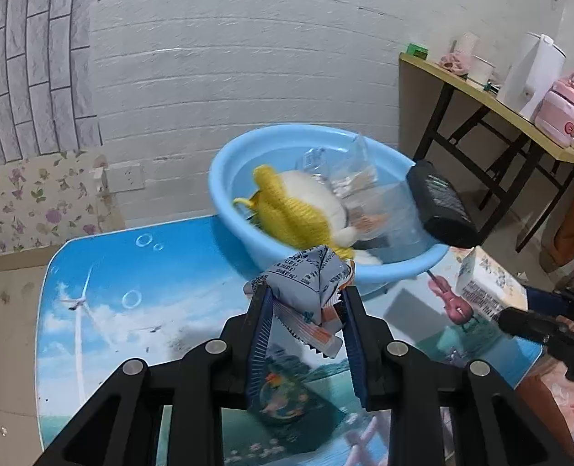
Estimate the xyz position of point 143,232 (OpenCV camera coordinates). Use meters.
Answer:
(-0.174, 0.001, 0.309)

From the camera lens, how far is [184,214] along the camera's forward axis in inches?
35.51

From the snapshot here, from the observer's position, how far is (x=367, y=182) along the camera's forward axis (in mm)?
329

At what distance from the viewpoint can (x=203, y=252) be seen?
30.0 centimetres

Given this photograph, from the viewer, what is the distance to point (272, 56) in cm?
62.0

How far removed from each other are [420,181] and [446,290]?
0.155 meters

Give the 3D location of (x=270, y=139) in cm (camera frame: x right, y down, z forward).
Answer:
(-2.1, -11.5, 33.2)

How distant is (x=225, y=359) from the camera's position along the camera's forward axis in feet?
0.253

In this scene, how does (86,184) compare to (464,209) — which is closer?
(464,209)

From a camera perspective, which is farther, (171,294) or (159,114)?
(159,114)

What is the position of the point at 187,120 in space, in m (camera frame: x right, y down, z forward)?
(-0.268, -0.296, 0.673)

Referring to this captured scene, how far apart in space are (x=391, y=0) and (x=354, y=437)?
3.095 feet

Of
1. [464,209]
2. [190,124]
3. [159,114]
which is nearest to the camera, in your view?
[464,209]

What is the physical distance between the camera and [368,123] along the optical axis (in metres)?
0.878

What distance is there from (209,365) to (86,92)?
74.8cm

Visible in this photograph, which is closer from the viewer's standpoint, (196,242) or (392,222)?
(392,222)

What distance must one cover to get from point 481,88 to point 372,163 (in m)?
0.515

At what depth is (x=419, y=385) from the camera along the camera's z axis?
61 mm

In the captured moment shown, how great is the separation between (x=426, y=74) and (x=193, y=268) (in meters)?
0.967

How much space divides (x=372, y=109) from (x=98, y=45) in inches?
33.04

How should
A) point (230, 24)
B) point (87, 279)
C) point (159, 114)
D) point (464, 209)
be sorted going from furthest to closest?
1. point (159, 114)
2. point (230, 24)
3. point (87, 279)
4. point (464, 209)

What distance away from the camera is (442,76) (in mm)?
586

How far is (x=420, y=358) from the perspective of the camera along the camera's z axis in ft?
0.235
